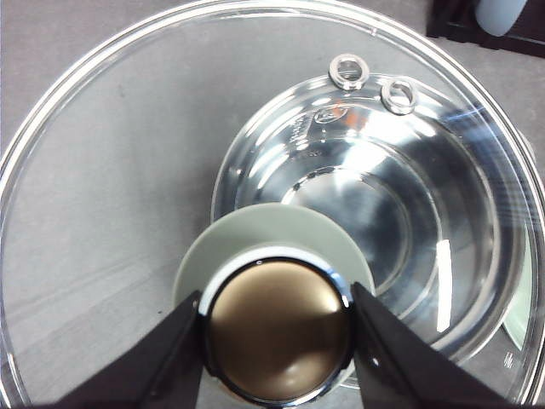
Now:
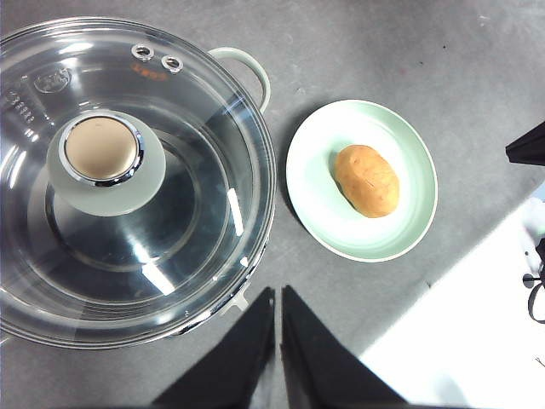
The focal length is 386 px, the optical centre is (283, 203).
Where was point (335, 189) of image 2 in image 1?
out of view
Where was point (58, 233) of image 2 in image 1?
hidden
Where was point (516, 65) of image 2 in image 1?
out of view
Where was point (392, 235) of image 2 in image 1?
out of view
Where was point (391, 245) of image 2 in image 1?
out of view
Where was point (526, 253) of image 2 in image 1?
out of view
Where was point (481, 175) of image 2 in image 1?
out of view
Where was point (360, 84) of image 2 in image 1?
out of view
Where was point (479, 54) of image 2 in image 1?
out of view
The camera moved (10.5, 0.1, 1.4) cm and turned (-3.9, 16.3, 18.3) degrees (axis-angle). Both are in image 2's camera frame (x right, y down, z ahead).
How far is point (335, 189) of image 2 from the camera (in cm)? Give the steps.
Match in image 1: out of view, so can't triangulate
Depth by eye ≈ 48.7 cm
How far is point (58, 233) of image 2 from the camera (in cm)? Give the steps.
Match in image 1: hidden, so can't triangulate
Depth by eye ≈ 35.3 cm
